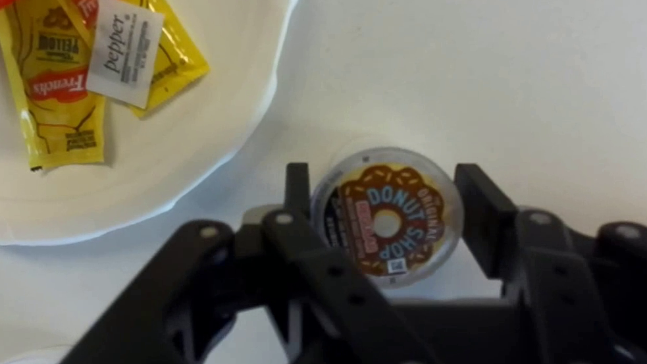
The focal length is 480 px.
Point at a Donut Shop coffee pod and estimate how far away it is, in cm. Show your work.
Position in the image: (386, 200)
Opposite edges: (335, 164), (447, 258)
Size in the image = sqrt((447 - 335)^2 + (258 - 164)^2) = 146 px
True size ≈ 4.7 cm
Distance from the camera = focal length * true size / size in the image = 480 * 4.7 / 146 = 15.5 cm
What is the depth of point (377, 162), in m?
0.154
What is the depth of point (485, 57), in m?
0.187
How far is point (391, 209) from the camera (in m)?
0.155
